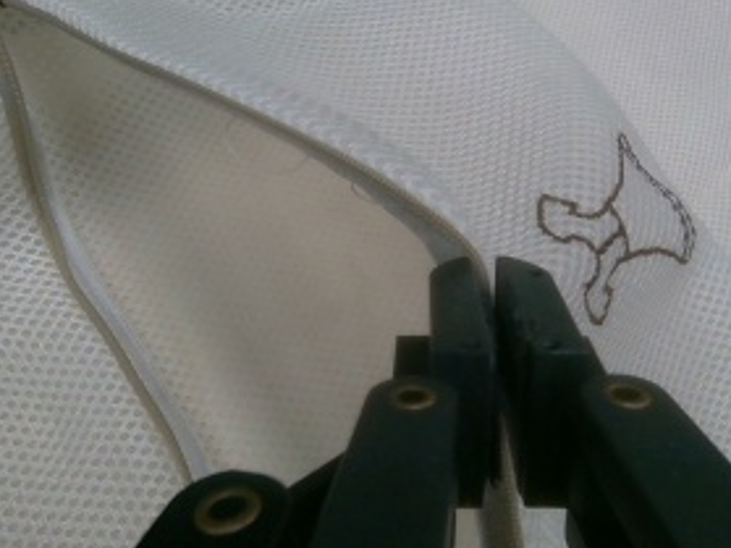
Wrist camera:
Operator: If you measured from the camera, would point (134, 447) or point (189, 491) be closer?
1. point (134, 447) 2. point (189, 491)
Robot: 2
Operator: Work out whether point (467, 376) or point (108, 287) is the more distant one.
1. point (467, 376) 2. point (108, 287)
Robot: 2
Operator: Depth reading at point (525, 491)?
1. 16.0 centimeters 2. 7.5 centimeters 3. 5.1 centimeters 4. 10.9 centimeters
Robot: 2
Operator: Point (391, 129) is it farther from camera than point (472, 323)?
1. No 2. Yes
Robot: 2
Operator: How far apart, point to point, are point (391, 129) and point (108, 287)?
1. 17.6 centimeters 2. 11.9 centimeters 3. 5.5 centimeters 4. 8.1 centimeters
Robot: 2
